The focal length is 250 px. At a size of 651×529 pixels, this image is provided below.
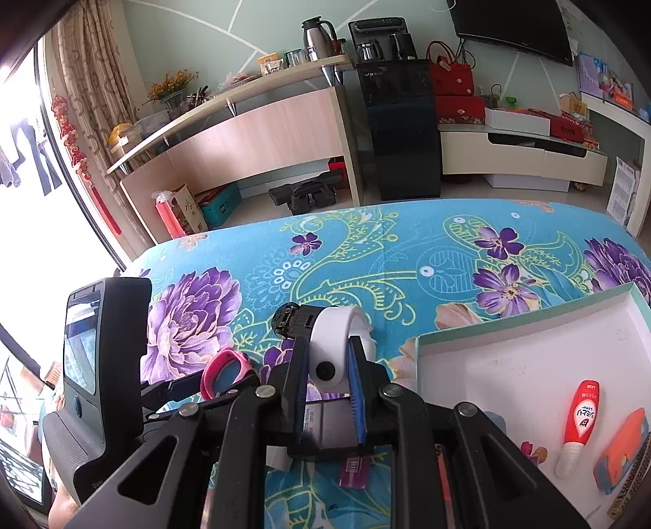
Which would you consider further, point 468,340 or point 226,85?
point 226,85

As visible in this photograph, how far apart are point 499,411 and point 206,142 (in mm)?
1678

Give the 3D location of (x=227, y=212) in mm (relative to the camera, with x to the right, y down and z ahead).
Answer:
(-648, -453, 1534)

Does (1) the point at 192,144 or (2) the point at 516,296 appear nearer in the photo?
(2) the point at 516,296

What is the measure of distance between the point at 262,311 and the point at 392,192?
1.097 meters

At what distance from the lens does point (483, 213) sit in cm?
28.1

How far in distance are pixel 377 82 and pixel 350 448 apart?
1.170 meters

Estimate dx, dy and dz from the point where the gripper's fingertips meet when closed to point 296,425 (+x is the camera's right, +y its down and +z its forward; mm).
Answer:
(-10, 7, -64)

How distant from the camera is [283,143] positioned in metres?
1.223

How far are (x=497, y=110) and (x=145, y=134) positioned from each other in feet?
6.348

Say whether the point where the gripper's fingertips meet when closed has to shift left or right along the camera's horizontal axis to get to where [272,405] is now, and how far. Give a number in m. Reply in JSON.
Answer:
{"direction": "left", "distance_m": 0.018}

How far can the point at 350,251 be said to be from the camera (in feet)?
0.957

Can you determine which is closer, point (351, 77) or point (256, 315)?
point (256, 315)

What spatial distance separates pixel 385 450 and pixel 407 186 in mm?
1201

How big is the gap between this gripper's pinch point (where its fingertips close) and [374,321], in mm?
103

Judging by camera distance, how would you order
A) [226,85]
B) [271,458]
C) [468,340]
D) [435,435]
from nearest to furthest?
[435,435] < [271,458] < [468,340] < [226,85]

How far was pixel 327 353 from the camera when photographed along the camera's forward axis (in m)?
0.117

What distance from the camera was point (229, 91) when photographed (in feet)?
2.169

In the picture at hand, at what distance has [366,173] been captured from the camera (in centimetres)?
138.9

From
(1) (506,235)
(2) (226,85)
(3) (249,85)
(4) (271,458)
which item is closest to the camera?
(4) (271,458)

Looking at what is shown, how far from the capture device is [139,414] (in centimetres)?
8.0

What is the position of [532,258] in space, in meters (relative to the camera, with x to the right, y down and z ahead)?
(0.239, -0.025, 0.211)

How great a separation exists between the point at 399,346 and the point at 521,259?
0.586 ft

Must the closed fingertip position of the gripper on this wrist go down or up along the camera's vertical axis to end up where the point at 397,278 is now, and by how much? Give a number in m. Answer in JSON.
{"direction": "up", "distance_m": 0.038}

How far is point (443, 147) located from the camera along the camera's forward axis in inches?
38.27

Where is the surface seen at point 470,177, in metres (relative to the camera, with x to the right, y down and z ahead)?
(0.839, -0.592, 1.169)

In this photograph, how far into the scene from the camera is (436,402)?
0.503 feet
